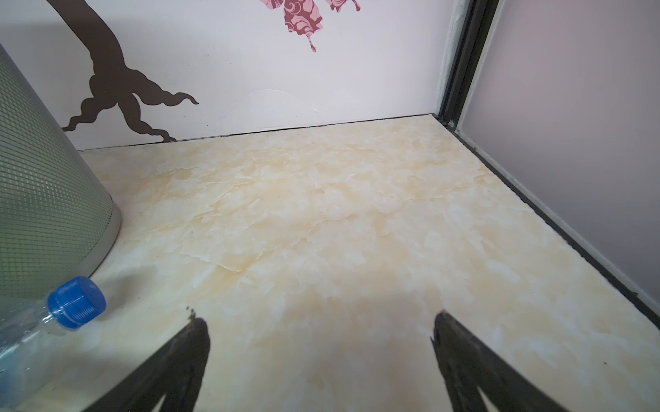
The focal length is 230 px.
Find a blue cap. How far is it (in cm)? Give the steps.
Position in the image: (76, 301)
Edge pixels: (63, 284), (87, 322)
Apparent span = sqrt((87 - 63)**2 + (322 - 284)**2) = 45 px
True span ~ 3.1 cm
Depth = focal length * true span / apparent span = 230 * 3.1 / 45 = 15.8 cm
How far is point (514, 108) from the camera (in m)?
0.344
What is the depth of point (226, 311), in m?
0.193
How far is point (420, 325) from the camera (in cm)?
17.6
